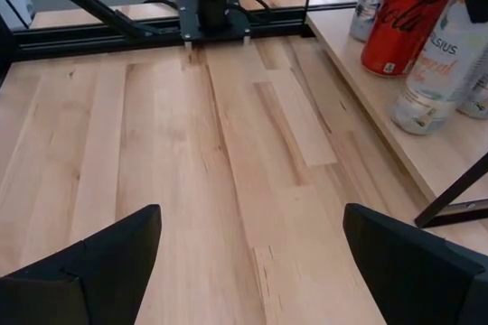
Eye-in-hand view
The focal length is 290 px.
axial distance tip to the shelf board at (438, 154): 206 mm
left/right shift for the red can at (408, 17): 198 mm to the right
the red can at (408, 17) above/below tool axis (wrist cam): 97 mm up
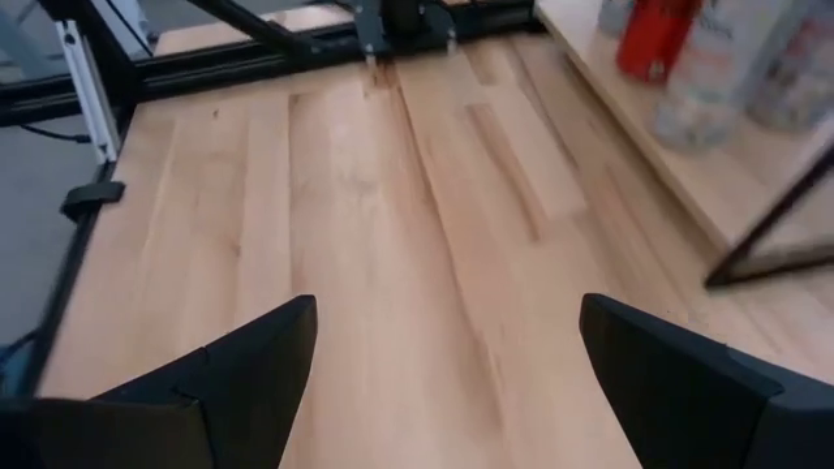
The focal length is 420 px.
axial distance tip to the blue canned beverage at (743, 30): 202 mm
left/right shift for the shelf board at (727, 181): 238 mm to the right
the red can at (649, 52) above/below tool axis (wrist cam): 79 mm up
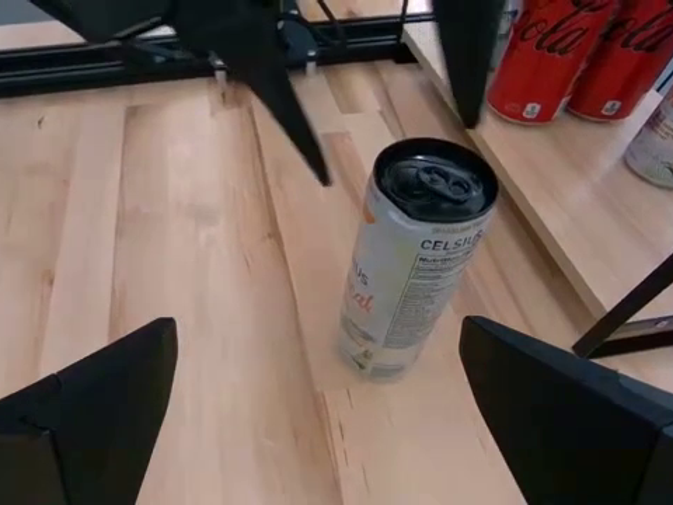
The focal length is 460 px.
axial distance tip to the red can at (560, 25): 276 mm
left/right shift for the shelf board at (610, 222): 233 mm to the right
the red can at (560, 25) above/below tool axis (wrist cam): 97 mm up
